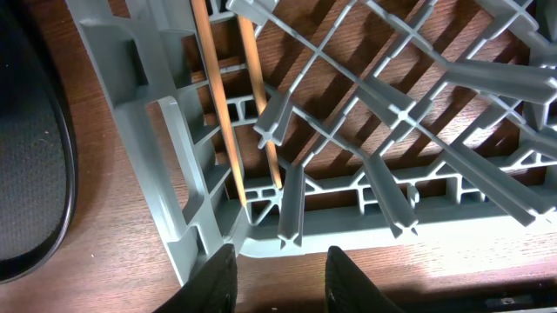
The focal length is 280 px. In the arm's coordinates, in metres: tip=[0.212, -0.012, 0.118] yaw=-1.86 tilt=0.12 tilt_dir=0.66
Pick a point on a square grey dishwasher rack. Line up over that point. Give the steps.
Square grey dishwasher rack: pixel (523, 208)
Where the gripper would land: (293, 143)
Error right in the image ≈ 0.102 m
Error up in the image ≈ 0.003 m
Image right, in the arm's axes = (cos(yaw), sin(yaw)) = (cos(-1.86), sin(-1.86)) = (-0.285, -0.958)
Image up, in the arm's axes = (-sin(yaw), cos(yaw)) = (0.958, -0.285)
Move = error right × image right + error up × image up = 0.102 × (-0.285, -0.958) + 0.003 × (0.958, -0.285) = (-0.026, -0.099) m
Target = tip + move = (0.212, -0.012) + (-0.026, -0.099) = (0.186, -0.111) m
Length of the move = √((-0.026)² + (-0.099)²) = 0.102 m
Lined up before the move (within 0.02 m)? 0.102 ≥ 0.02, so no
